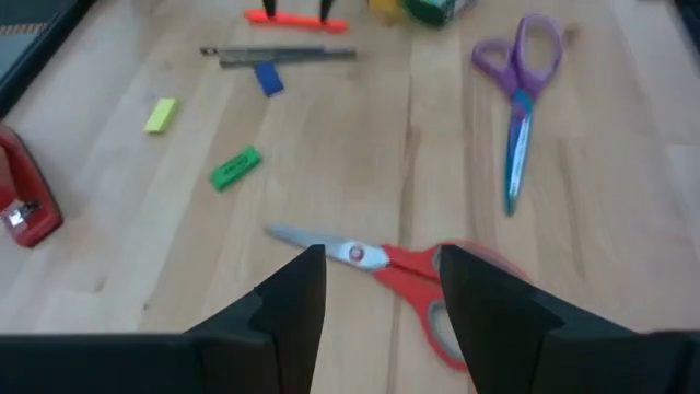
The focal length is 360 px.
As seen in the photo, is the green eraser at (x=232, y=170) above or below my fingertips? above
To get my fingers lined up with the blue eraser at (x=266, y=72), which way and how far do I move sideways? 10.2 centimetres left
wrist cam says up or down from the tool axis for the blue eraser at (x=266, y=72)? up
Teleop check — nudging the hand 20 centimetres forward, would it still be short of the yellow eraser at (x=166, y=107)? yes
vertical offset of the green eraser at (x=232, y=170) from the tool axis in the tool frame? 2.7 centimetres down
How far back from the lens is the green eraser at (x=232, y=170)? 31.4 centimetres
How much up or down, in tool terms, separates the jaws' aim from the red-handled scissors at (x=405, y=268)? 7.0 centimetres down
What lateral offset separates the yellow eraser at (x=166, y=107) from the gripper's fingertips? 20.8 centimetres left
